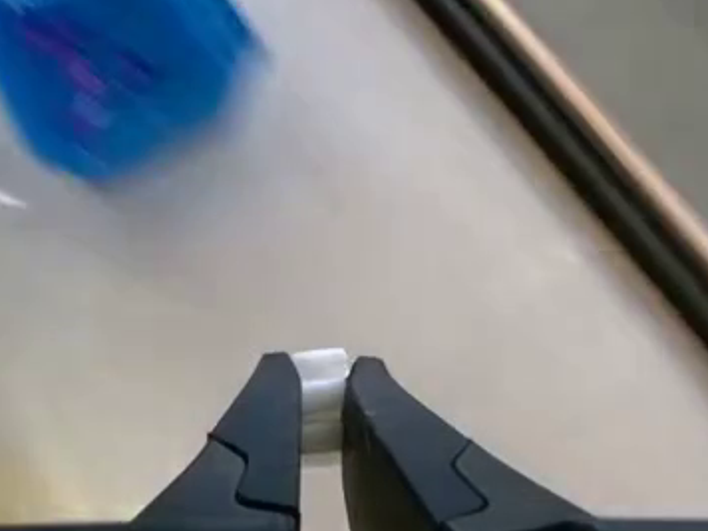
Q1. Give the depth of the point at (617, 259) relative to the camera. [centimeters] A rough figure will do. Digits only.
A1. 34

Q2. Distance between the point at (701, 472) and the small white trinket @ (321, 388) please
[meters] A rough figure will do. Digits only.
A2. 0.27

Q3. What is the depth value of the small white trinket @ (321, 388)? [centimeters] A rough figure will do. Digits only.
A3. 10

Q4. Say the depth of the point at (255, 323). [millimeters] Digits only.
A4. 310

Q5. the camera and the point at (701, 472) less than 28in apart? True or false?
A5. true

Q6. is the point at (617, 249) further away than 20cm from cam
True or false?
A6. true

